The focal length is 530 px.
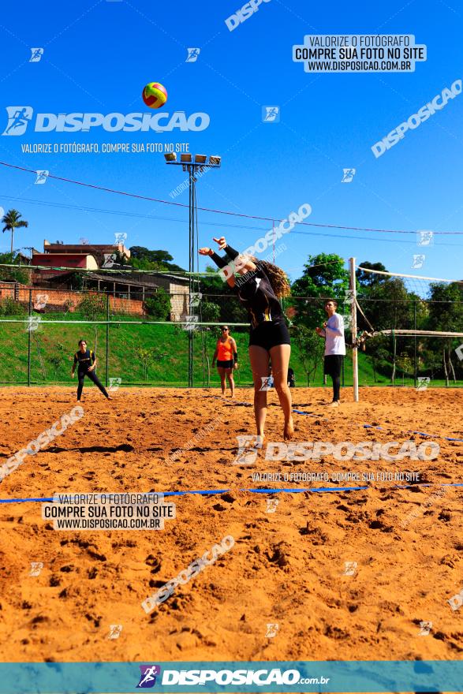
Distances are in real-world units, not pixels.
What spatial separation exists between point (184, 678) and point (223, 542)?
1.18 m

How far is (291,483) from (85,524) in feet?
5.87

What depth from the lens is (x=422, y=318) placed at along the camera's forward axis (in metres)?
23.8

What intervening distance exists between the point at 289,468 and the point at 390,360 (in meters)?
22.4

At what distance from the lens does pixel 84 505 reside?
372 cm

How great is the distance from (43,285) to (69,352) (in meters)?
9.21

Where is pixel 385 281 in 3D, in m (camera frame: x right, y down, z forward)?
(12.15, -5.20, 41.78)

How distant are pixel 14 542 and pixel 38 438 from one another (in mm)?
3654

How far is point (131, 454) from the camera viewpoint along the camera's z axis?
557 centimetres

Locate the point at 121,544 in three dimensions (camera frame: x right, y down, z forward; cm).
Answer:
(-66, 119, 317)

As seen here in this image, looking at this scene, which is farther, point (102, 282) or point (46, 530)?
point (102, 282)

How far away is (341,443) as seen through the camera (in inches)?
243

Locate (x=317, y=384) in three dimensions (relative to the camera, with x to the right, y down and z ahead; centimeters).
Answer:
(386, 168, 2377)

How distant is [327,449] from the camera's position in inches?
231

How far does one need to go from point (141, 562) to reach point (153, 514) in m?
0.67

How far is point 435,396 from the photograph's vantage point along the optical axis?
14203mm

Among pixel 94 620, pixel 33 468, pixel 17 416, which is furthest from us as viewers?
pixel 17 416

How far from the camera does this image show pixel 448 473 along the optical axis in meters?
4.95

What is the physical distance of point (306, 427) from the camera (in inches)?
289

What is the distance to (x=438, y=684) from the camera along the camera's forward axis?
1989mm

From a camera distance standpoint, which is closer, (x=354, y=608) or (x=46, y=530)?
(x=354, y=608)

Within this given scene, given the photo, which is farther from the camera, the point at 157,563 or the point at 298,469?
the point at 298,469

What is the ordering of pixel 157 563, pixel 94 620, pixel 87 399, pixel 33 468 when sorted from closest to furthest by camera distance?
pixel 94 620
pixel 157 563
pixel 33 468
pixel 87 399
